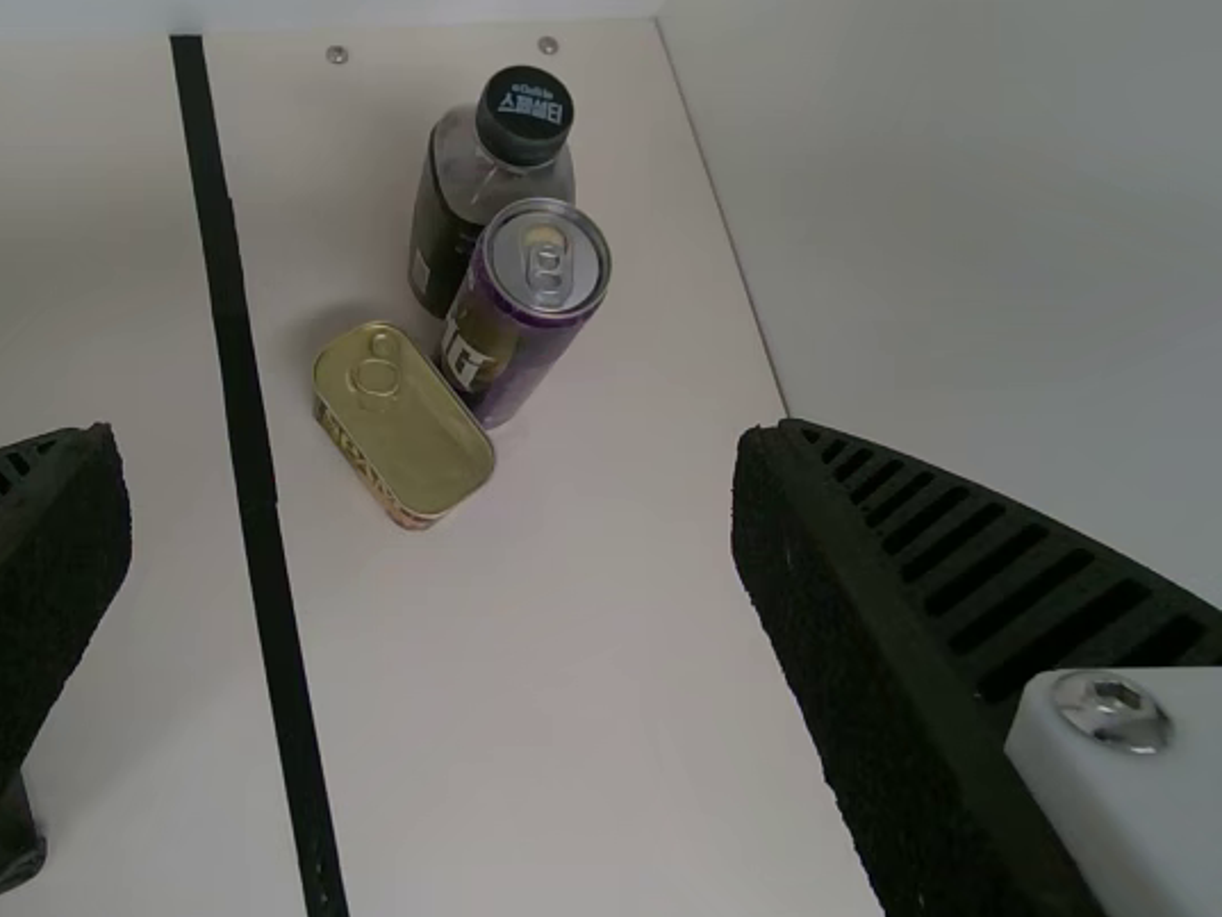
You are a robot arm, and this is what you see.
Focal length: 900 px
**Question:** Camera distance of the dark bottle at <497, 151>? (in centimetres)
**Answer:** approx. 38 centimetres

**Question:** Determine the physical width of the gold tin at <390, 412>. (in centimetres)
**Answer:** approx. 6 centimetres

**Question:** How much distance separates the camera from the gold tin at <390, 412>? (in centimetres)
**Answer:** approx. 44 centimetres

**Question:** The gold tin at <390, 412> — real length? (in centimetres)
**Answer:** approx. 10 centimetres

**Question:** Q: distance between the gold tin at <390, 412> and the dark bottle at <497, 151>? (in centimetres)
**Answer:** approx. 14 centimetres

